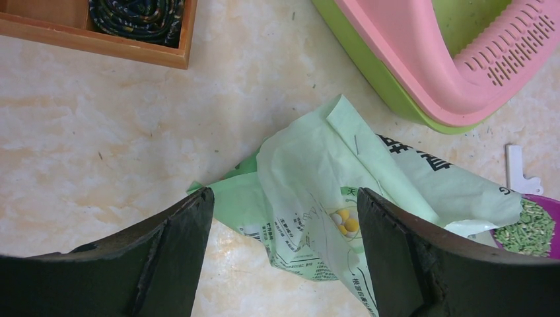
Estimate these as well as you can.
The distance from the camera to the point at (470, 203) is 20 cm.
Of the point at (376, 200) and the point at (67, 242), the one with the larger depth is the point at (67, 242).
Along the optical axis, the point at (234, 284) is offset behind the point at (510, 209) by 15 cm.
